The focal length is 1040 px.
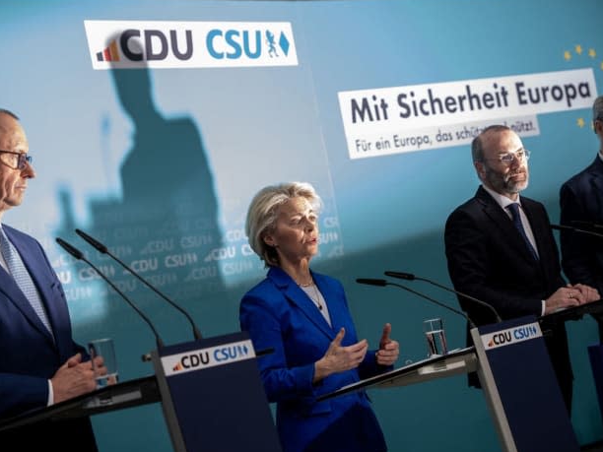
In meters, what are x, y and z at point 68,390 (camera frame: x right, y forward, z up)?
(-0.69, 3.09, -0.48)

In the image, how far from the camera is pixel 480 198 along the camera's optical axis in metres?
5.07

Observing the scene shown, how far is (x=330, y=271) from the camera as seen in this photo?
19.2 ft

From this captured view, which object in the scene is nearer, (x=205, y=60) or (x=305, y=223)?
(x=305, y=223)

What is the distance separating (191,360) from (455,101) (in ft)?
13.4

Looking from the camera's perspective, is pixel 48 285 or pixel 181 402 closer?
pixel 181 402

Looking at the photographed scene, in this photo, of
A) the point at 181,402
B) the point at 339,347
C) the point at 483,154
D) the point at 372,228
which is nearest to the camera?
the point at 181,402

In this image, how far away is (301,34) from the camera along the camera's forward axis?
6.01 meters

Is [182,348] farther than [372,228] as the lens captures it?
No

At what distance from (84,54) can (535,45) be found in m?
3.12

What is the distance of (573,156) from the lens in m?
6.84

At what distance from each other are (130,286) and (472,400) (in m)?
2.26

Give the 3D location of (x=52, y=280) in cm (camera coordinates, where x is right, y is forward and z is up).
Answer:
(-87, 367, -19)

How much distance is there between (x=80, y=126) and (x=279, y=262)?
1623 millimetres

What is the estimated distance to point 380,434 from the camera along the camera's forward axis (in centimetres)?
368

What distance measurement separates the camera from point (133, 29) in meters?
5.42

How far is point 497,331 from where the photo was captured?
349 centimetres

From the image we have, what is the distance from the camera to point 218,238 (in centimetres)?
547

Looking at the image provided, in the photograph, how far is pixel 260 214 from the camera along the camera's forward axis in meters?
4.00

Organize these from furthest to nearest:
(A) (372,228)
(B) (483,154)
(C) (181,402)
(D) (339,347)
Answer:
(A) (372,228), (B) (483,154), (D) (339,347), (C) (181,402)

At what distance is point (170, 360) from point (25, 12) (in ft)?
9.39

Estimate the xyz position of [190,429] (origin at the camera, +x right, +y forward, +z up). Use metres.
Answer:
(-0.29, 2.73, -0.53)

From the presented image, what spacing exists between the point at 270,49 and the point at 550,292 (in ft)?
6.93
